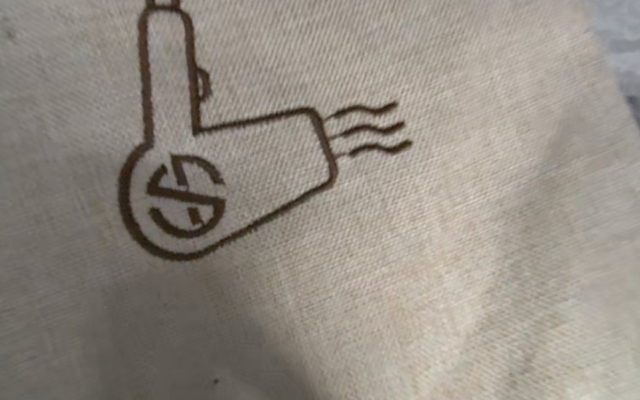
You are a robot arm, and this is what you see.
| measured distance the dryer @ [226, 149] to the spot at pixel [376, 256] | 4.5 cm. |
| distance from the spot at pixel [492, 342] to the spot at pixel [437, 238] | 2.9 cm. |
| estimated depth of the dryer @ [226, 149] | 11.0 cm. |
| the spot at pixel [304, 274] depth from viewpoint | 11.0 cm. |
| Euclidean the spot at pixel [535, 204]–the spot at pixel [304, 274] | 6.6 cm. |
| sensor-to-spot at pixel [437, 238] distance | 12.0 cm. |
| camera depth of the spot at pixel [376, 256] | 11.5 cm. |
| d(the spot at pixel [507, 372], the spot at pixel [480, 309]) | 1.7 cm. |
